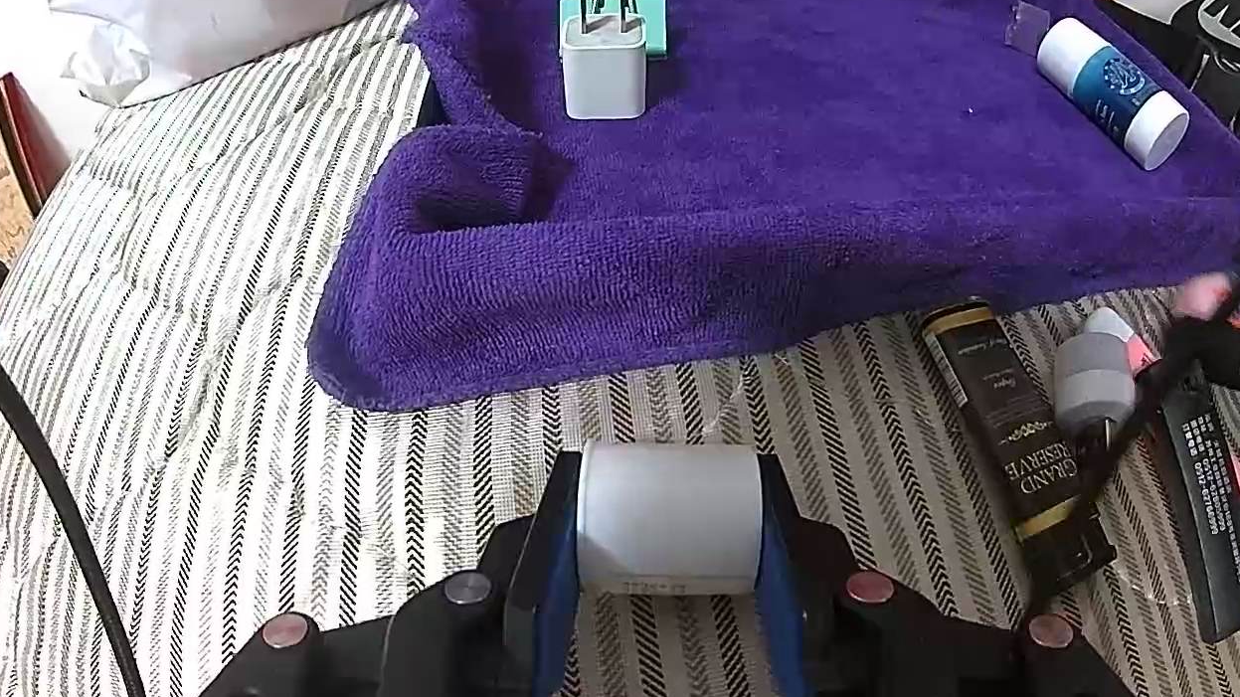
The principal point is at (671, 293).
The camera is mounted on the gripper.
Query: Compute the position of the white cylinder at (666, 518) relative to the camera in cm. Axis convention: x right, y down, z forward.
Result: 0.0, 3.2, 9.4
